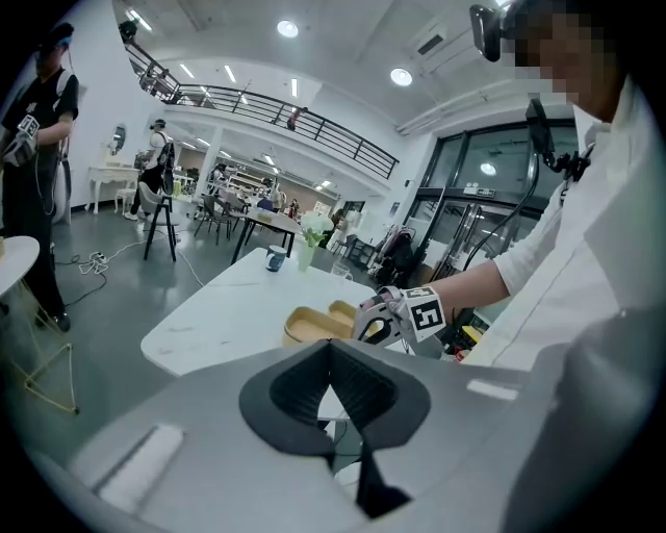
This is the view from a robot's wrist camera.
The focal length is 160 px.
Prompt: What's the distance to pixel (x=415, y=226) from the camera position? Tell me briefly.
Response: It's about 9.6 feet away.

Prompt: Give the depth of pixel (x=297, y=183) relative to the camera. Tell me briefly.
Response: Roughly 14.1 feet from the viewpoint.

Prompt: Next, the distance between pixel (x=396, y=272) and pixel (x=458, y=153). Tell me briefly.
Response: Somewhere around 9.0 feet.

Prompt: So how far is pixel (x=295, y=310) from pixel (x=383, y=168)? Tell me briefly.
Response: Straight line: 13.8 feet.

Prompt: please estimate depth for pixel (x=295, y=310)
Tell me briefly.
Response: Around 1.2 feet.

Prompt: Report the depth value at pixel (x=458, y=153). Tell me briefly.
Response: Somewhere near 7.2 feet.

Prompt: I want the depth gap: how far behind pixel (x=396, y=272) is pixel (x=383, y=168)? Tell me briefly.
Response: That's about 1.7 feet.

